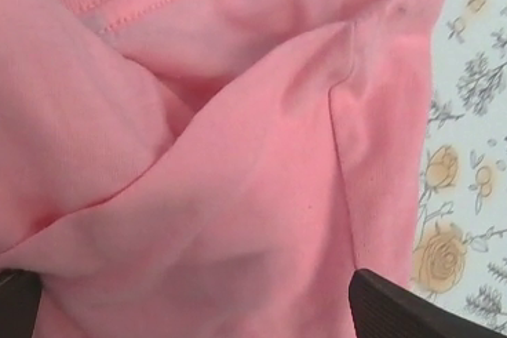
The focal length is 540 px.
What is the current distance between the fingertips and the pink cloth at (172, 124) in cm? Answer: ~4.5 cm
